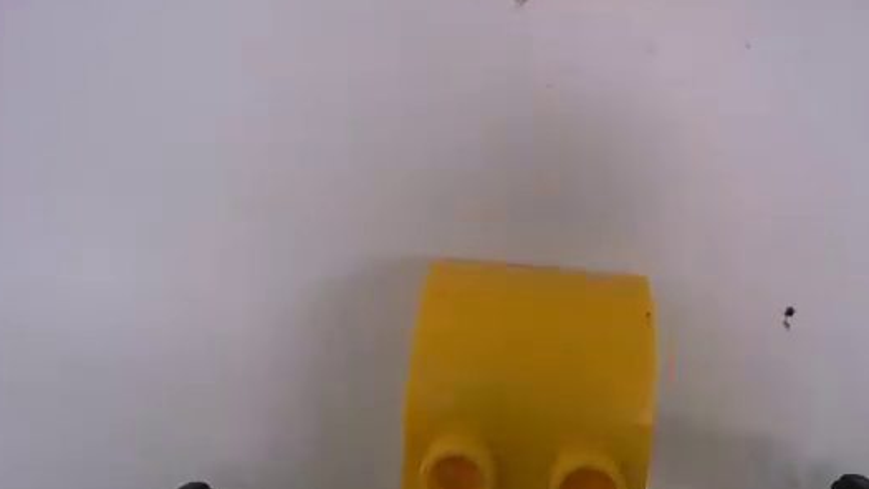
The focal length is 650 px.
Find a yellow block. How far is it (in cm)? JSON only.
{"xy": [533, 362], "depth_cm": 8.1}
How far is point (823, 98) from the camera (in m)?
0.09
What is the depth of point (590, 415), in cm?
7.9
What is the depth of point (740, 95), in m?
0.09
